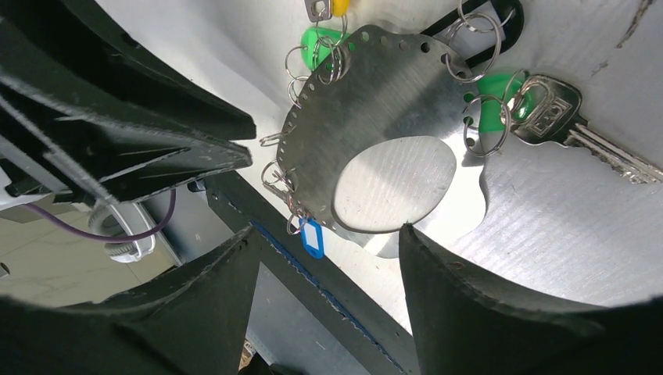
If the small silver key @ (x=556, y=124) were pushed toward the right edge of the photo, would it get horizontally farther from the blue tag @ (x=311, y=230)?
yes
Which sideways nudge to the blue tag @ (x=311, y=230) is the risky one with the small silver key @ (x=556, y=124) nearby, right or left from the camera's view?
right
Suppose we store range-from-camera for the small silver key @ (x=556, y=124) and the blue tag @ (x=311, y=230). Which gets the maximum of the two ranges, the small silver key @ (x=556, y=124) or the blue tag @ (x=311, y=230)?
the blue tag
